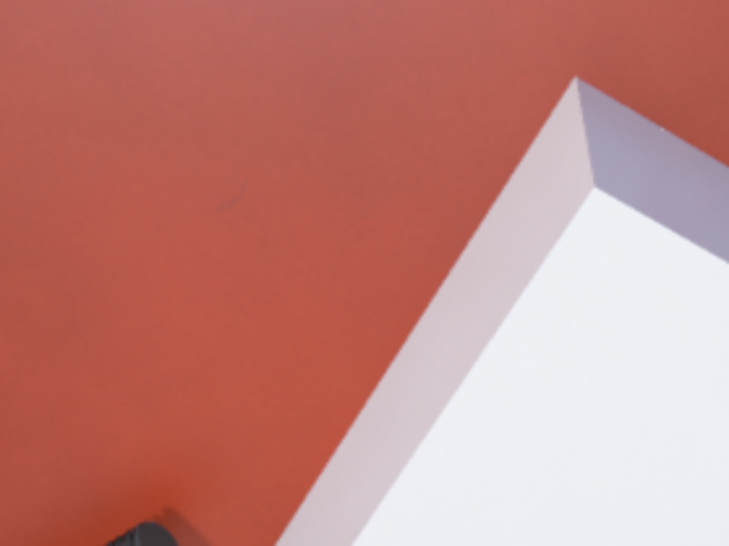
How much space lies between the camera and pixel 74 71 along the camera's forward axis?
6.26 inches

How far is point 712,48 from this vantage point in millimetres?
149

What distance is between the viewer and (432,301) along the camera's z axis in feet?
0.55

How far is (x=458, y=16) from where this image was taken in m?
0.15

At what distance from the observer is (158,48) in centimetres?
15.6

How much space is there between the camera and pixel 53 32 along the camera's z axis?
15.7cm

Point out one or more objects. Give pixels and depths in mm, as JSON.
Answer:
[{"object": "block", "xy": [557, 474], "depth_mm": 133}]

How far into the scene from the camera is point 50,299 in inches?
6.82
